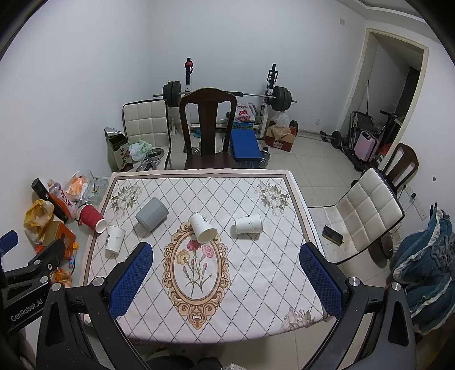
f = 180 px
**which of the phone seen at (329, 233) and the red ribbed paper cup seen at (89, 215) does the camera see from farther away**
the phone

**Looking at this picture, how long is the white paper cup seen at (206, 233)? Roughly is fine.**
roughly 105 millimeters

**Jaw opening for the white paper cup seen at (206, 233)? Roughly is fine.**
roughly 58 millimeters

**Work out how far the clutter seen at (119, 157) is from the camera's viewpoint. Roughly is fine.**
roughly 1079 millimeters

